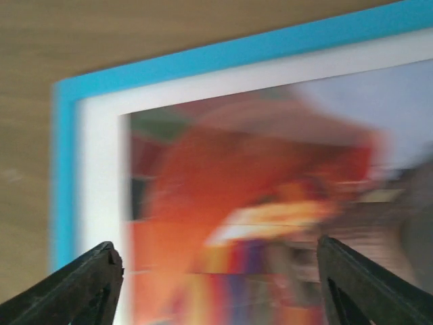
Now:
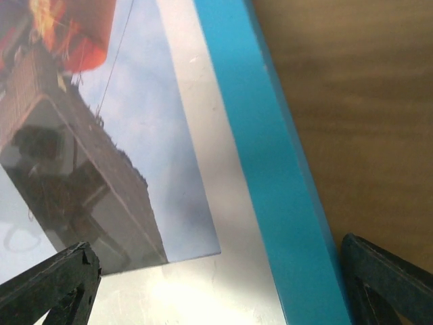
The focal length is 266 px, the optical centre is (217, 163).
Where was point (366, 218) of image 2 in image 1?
out of view
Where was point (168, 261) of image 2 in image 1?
out of view
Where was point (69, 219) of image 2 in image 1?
out of view
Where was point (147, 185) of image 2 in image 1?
out of view
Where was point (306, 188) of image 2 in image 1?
out of view
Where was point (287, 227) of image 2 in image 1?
out of view
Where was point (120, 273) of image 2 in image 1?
out of view
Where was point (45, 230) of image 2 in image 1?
out of view
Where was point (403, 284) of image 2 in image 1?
on the gripper
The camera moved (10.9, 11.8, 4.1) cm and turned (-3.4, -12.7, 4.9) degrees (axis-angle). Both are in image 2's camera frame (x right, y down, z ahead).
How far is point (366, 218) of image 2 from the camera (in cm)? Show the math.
Same point in image 1: out of view, so can't triangulate
Depth ≈ 9.3 cm
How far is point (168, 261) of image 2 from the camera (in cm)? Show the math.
Same point in image 1: out of view, so can't triangulate
Depth ≈ 12.3 cm
